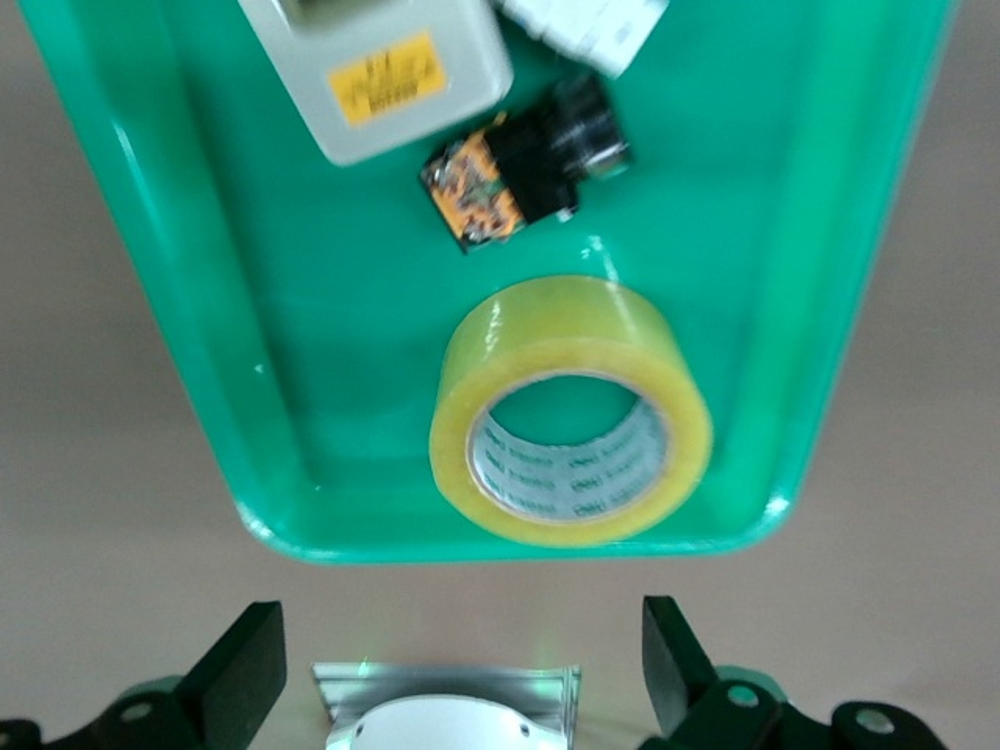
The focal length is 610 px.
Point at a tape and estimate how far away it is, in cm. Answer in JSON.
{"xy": [599, 491], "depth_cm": 27.5}
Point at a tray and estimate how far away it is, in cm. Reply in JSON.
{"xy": [307, 311], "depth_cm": 25.9}
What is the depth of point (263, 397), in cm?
27.3
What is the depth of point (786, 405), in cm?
26.2
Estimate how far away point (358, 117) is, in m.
0.167
